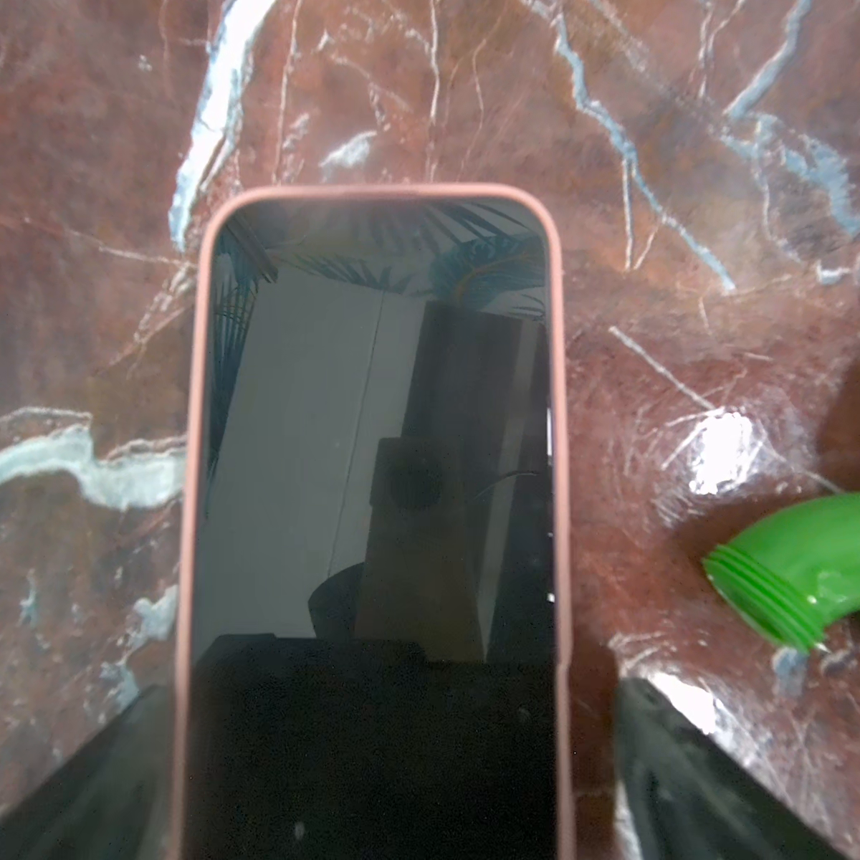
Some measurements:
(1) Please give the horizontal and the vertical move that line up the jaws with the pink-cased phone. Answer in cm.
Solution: left 1.2, then up 8.3
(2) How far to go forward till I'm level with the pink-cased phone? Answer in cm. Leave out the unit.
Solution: 4.9
